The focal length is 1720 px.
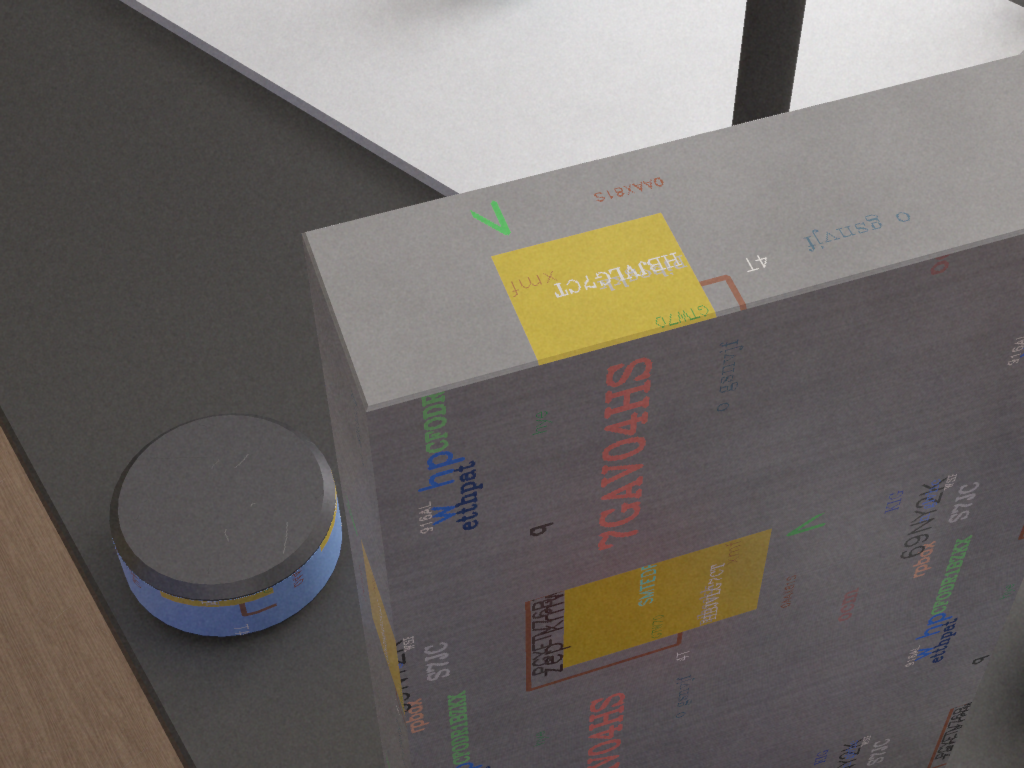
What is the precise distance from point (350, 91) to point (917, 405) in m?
0.472

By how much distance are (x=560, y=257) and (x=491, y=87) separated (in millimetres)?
472

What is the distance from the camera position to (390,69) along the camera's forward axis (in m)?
0.834

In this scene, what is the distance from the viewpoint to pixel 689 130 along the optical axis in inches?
31.68

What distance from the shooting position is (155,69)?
33.33 inches

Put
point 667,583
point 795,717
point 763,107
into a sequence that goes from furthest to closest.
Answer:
point 763,107 > point 795,717 > point 667,583

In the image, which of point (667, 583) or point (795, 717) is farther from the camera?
point (795, 717)

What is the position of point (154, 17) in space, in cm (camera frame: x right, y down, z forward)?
(-18.0, -18.5, 86.7)

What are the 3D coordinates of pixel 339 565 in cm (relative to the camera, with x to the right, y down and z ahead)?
(-6.7, 7.0, 66.7)

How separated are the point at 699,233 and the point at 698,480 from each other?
6.4cm

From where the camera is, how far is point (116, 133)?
2.686 ft

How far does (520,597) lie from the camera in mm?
418

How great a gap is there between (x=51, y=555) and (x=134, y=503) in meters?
1.152

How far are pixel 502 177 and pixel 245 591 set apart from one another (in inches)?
9.98

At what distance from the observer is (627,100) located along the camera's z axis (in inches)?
32.20

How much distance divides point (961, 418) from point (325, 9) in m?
0.523

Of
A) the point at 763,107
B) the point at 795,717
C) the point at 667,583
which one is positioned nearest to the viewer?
the point at 667,583

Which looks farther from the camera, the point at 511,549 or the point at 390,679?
the point at 390,679

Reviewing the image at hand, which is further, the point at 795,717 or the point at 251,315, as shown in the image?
the point at 251,315

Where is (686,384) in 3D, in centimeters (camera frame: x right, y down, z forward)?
(3.8, 0.0, 37.2)

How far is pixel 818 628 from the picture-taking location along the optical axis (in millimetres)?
485

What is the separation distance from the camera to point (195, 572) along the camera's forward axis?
62.4 centimetres

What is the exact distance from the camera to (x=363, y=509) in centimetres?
40.4
